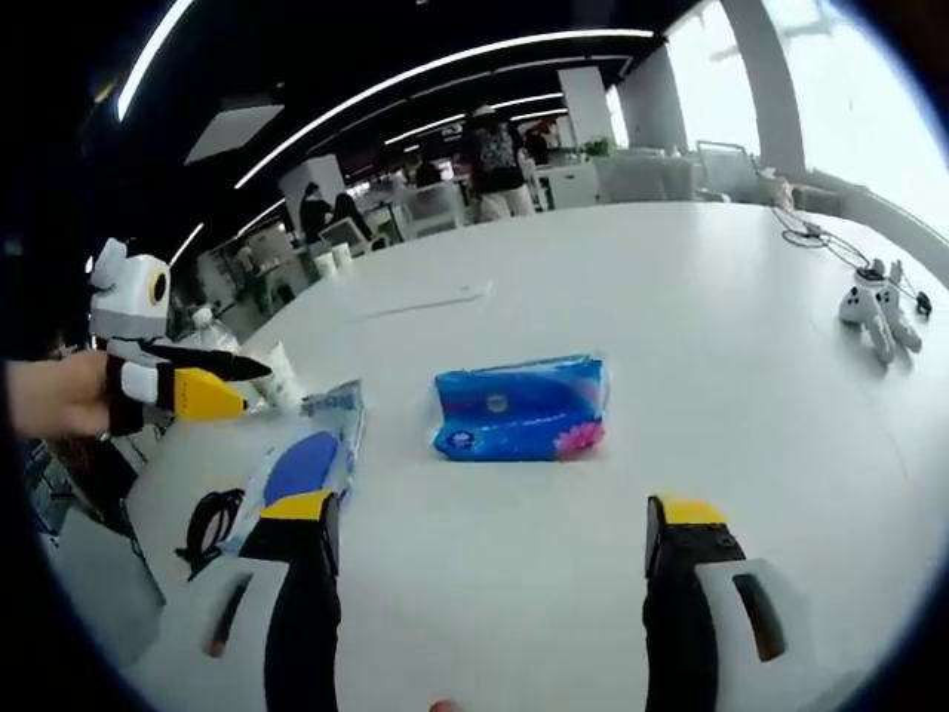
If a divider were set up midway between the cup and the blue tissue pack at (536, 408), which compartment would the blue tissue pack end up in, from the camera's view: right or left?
right
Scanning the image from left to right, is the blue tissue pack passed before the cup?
no
